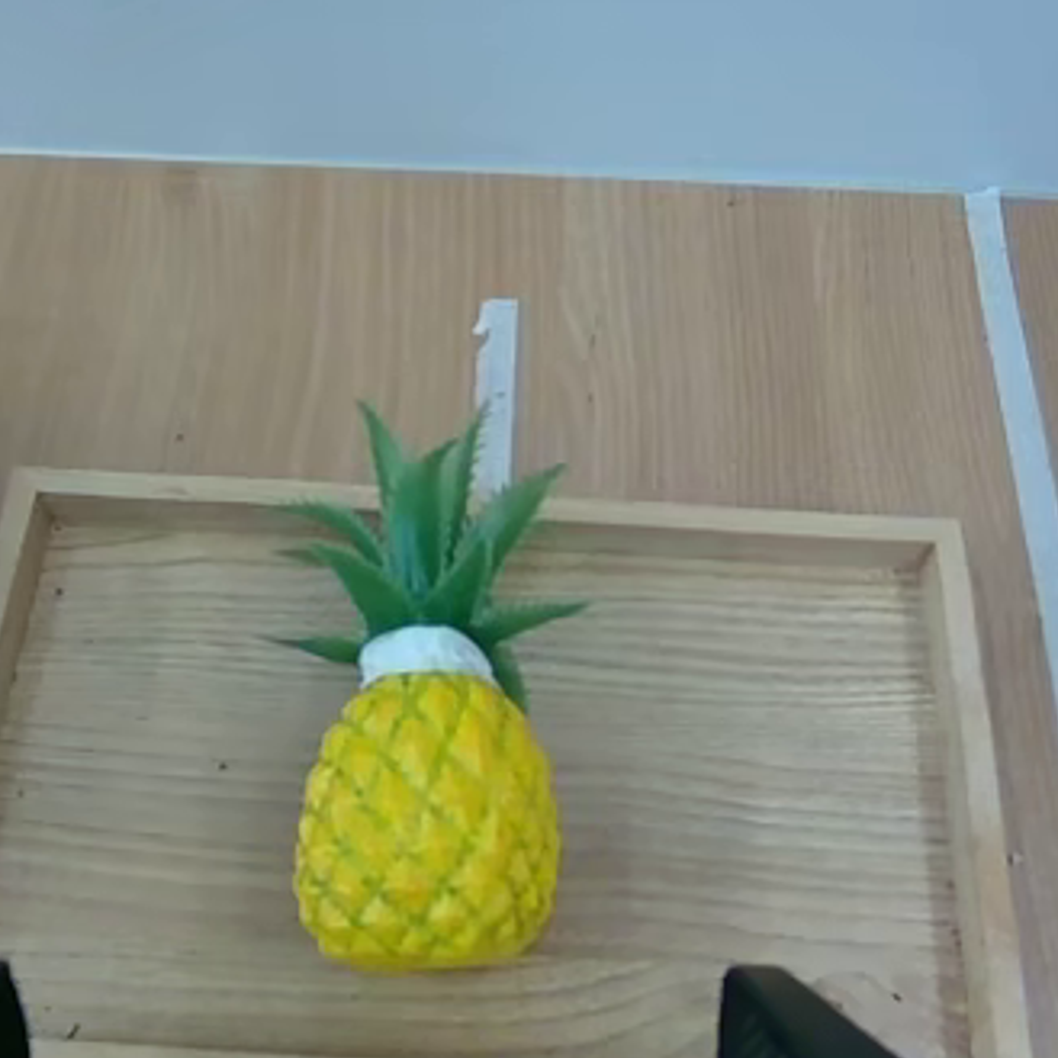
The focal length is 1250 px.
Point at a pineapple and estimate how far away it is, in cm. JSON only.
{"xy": [429, 844], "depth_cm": 25.2}
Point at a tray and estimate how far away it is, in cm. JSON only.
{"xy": [757, 715], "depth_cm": 33.0}
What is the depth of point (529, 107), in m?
0.406
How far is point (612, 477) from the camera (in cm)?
37.3
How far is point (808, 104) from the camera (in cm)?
40.1
